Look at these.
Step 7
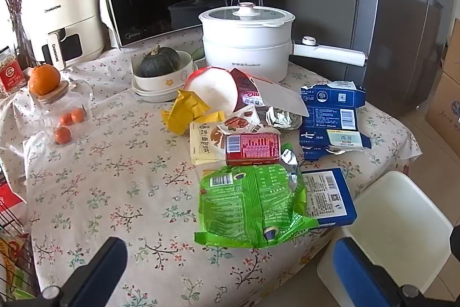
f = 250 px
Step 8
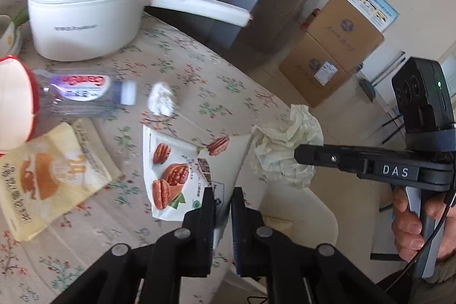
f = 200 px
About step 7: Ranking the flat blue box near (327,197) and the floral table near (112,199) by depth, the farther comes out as the floral table.
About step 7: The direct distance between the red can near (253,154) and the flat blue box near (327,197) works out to 12.7 centimeters.
